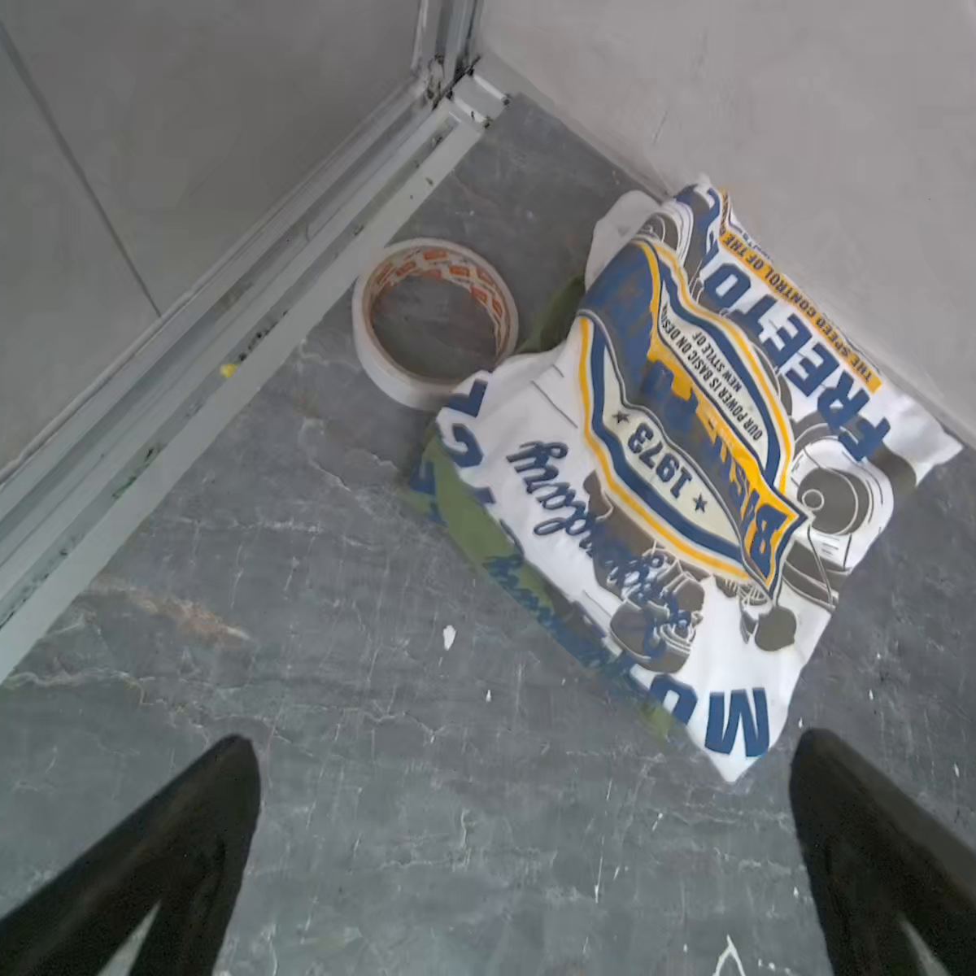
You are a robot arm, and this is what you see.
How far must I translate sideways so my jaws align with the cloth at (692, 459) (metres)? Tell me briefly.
0.078 m right, more or less.

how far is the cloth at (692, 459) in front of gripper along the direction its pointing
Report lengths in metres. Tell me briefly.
0.160 m along the approach axis.

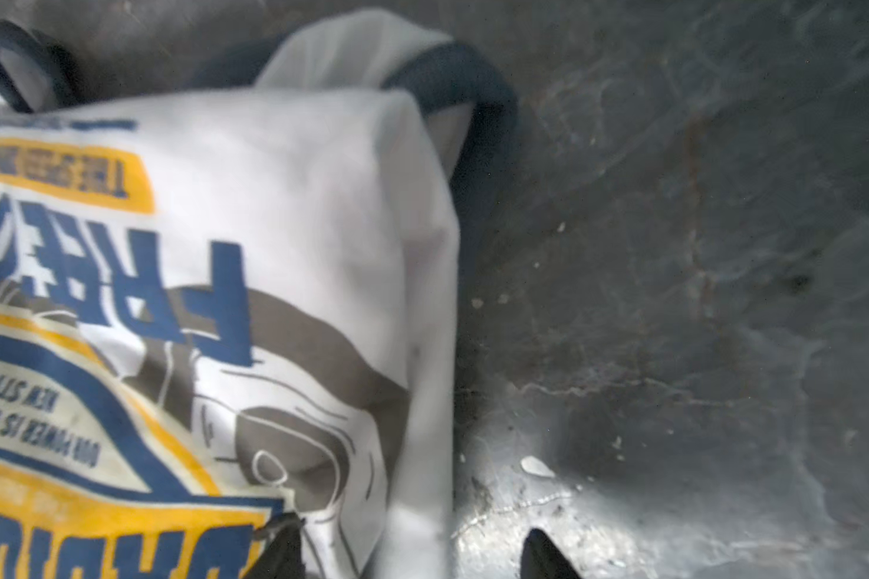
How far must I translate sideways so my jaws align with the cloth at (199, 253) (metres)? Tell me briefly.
0.040 m left, more or less.

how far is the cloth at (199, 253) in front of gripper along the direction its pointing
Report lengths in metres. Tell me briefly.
0.011 m along the approach axis.

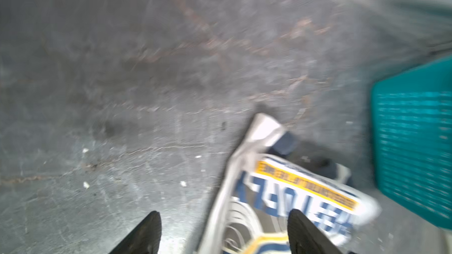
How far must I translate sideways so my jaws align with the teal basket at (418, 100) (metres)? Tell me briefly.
0.260 m right, more or less.

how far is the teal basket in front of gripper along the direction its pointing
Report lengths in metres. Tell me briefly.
0.150 m along the approach axis.

